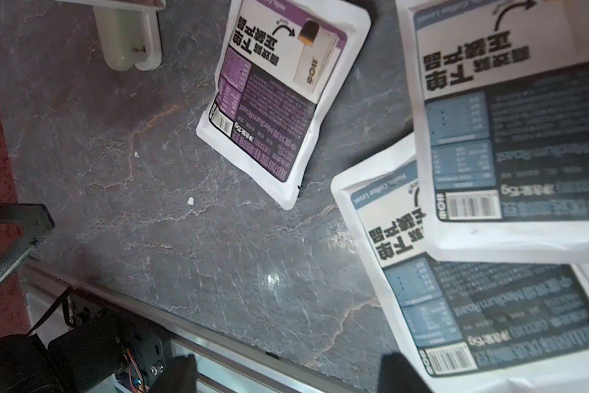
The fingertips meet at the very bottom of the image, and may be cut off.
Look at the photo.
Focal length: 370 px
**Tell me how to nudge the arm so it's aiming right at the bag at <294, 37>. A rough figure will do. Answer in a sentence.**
Move 0 inches to the right and 2 inches up to align with the bag at <294, 37>.

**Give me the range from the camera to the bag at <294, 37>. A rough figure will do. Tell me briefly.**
Approximately 9 inches.

